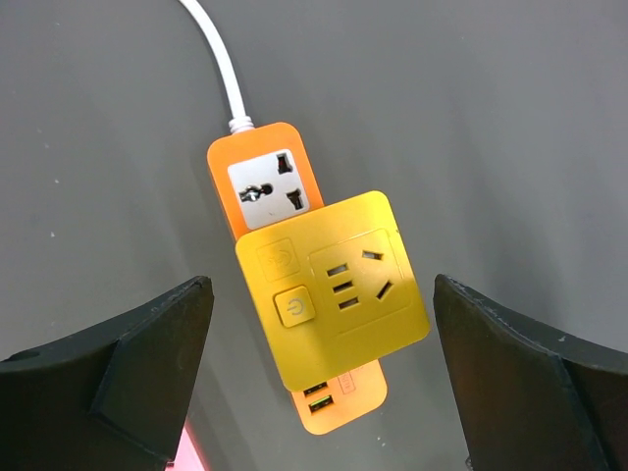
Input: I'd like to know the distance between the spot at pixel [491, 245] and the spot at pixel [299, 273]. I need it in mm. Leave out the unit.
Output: 172
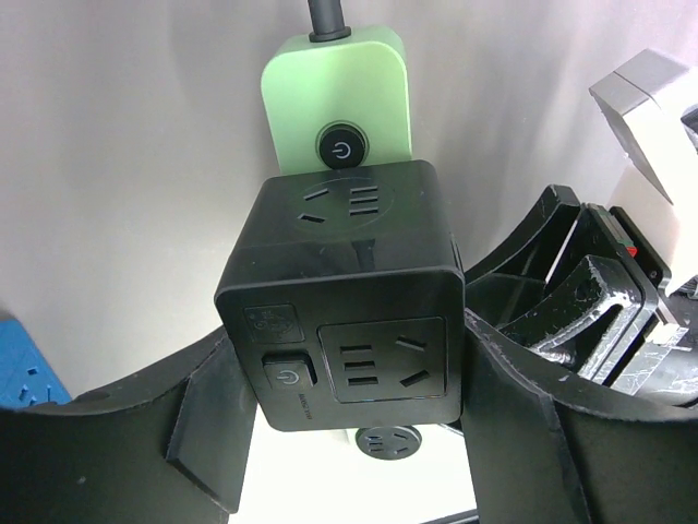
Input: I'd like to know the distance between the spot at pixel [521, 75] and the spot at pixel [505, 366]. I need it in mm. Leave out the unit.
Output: 191
